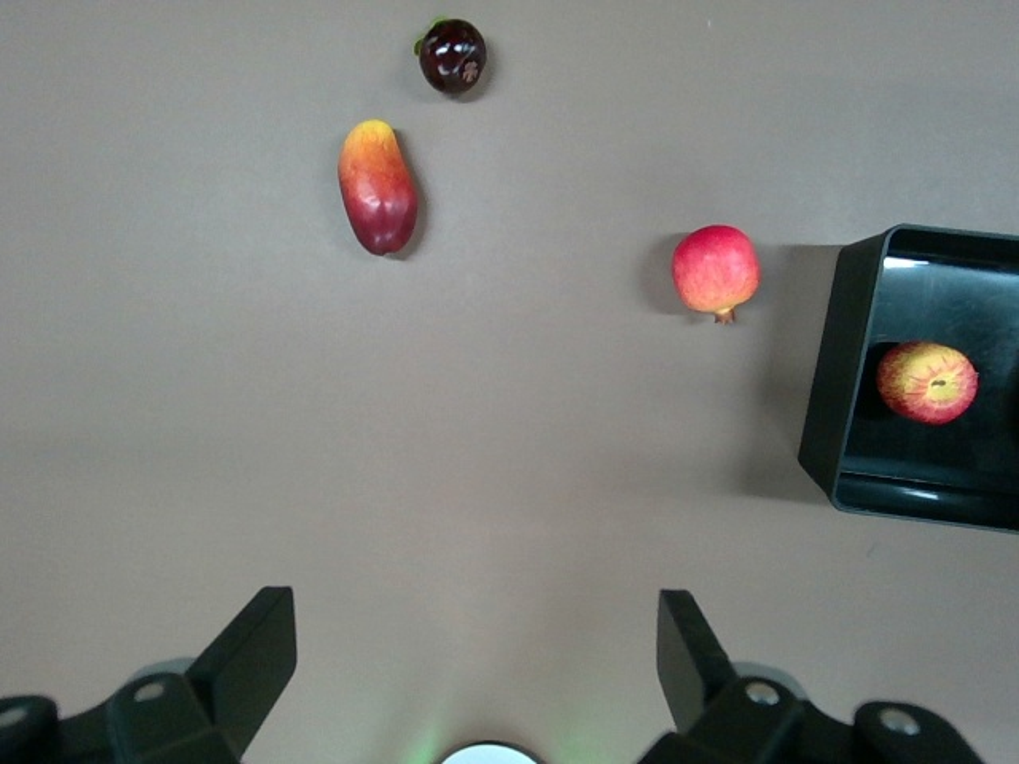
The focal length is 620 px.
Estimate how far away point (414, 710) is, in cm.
69.6
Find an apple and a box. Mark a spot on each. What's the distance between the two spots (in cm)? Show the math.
Apple: pixel (929, 385), depth ≈ 53.5 cm
Box: pixel (914, 282), depth ≈ 58.2 cm
Gap across the image ≈ 10.1 cm
Depth gap = 58.2 - 53.5 = 4.7 cm
Total distance = sqrt(gap across the image^2 + depth gap^2) = sqrt(10.1^2 + 4.7^2) = 11.1 cm
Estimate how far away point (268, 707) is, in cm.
13.7
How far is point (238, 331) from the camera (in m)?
0.638
